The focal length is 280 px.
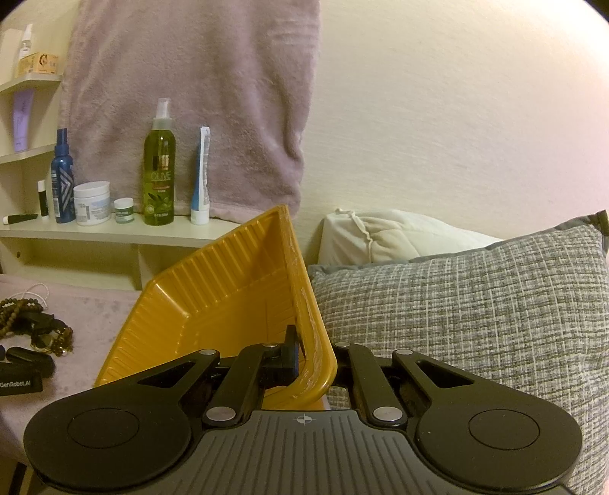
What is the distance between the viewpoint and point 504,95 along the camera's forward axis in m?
0.393

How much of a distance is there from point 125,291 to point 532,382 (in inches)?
19.15

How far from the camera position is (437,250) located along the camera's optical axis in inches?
13.62

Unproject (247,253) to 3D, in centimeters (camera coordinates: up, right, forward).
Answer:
(1.3, -6.4, 31.2)

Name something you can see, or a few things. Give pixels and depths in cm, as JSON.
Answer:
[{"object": "grey pillow", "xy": [476, 305], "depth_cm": 22.0}]

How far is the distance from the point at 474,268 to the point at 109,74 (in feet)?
1.777

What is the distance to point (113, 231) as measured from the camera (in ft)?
1.059

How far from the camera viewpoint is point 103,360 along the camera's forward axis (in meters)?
0.241

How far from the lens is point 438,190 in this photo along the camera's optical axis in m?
0.478

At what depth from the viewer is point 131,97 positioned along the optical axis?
0.301 meters

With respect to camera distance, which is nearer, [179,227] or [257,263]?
[257,263]

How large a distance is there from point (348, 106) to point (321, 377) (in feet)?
1.387

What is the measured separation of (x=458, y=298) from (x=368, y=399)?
0.706 ft

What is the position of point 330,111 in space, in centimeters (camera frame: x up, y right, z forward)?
(23.7, 3.9, 39.6)

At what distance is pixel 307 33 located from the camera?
11.81 inches

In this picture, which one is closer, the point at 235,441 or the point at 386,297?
the point at 235,441

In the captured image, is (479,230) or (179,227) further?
(479,230)

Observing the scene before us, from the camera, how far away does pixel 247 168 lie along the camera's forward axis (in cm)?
38.1
